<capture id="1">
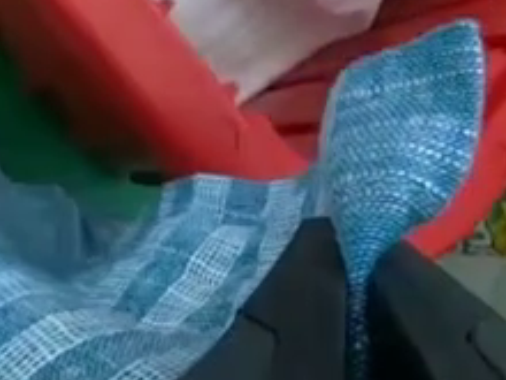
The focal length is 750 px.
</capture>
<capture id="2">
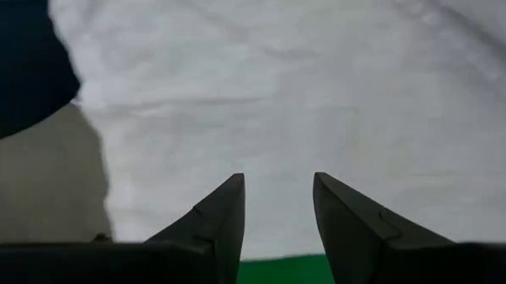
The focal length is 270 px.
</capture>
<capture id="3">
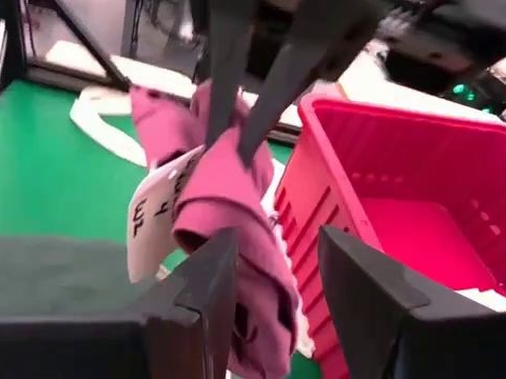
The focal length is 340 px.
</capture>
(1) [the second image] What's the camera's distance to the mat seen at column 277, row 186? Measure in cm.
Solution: Approximately 18.2 centimeters.
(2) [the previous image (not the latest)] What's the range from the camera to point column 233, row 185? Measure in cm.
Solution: I'd estimate 8.9 centimeters.
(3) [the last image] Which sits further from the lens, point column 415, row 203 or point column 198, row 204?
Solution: My answer is point column 415, row 203.
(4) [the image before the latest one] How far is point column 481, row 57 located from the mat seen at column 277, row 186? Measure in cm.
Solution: I get 13.5 centimeters.
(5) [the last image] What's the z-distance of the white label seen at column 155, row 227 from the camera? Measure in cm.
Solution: About 14.2 centimeters from the camera.
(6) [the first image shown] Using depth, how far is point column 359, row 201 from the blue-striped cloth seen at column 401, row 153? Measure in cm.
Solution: They're about 0.9 centimeters apart.
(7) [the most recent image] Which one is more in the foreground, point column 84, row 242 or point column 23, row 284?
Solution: That would be point column 23, row 284.
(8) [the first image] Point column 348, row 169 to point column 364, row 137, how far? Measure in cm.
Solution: About 0.6 centimeters, straight-line.
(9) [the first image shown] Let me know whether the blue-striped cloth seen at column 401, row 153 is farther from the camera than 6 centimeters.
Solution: yes
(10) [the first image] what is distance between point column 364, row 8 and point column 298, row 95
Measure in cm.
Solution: About 4.4 centimeters.
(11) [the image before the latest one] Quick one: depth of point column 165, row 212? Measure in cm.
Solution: Around 19.8 centimeters.
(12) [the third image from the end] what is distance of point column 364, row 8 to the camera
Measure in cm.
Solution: Maybe 29.4 centimeters.
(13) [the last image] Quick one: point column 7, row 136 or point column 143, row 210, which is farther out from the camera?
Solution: Point column 7, row 136, I'd say.
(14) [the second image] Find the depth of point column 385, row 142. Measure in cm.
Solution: Roughly 16.4 centimeters.
